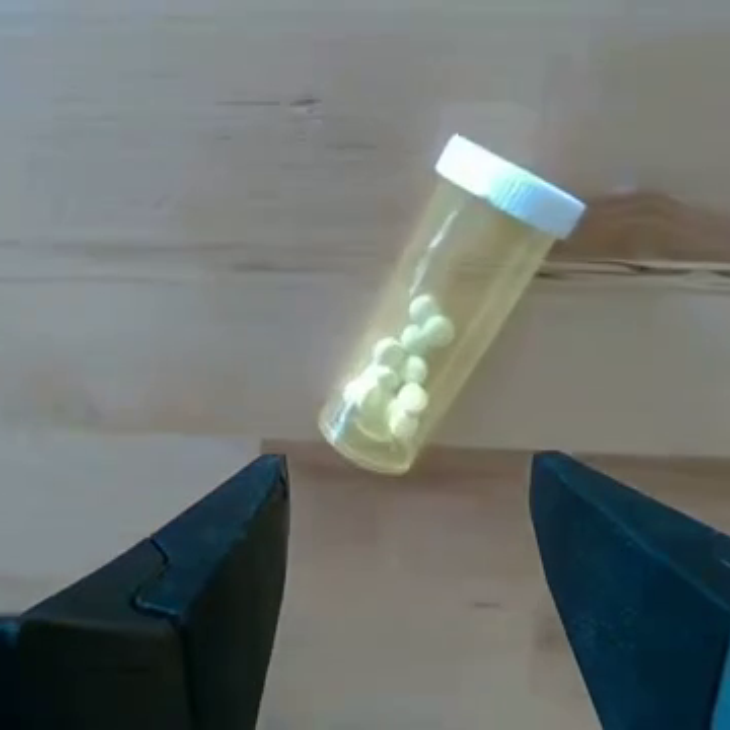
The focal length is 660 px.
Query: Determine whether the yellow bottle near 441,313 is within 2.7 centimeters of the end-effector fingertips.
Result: No
